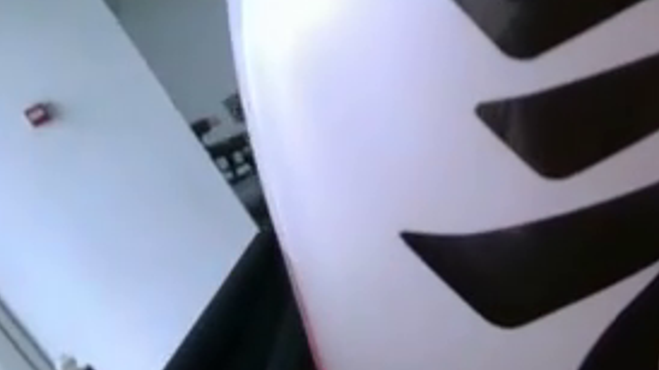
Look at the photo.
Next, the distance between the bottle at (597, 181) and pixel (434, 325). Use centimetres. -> Close to 2.0 centimetres.
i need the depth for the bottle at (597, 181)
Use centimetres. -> 5.8 centimetres from the camera.
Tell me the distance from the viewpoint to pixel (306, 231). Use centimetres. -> It's about 7.3 centimetres away.
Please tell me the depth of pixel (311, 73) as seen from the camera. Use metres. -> Close to 0.064 metres.
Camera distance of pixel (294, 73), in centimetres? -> I'd estimate 6.5 centimetres.
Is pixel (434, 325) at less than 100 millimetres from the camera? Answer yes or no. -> Yes
